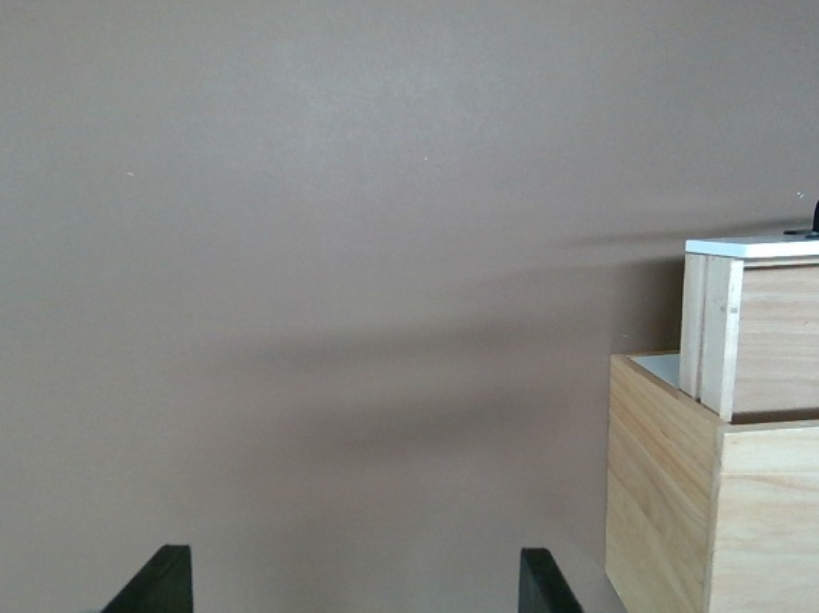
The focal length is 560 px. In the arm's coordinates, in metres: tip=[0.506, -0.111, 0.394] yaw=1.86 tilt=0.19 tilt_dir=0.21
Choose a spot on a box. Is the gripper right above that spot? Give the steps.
Box: pixel (765, 341)
Going straight down, the gripper lands at: (387, 301)
Gap right in the picture ≈ 0.289 m
Gap up in the picture ≈ -0.012 m
Picture right, in the arm's axes = (cos(yaw), sin(yaw)) = (cos(1.86), sin(1.86)) = (-0.285, 0.958)
Picture up, in the arm's axes = (-sin(yaw), cos(yaw)) = (-0.958, -0.285)
Move = gap right × picture right + gap up × picture up = 0.289 × (-0.285, 0.958) + (-0.012) × (-0.958, -0.285) = (-0.071, 0.280) m
Target = tip + move = (0.506, -0.111) + (-0.071, 0.280) = (0.435, 0.169) m
Distance to move = √((-0.071)² + 0.280²) = 0.289 m
Lined up (within 0.02 m)? 0.289 ≥ 0.02, so no
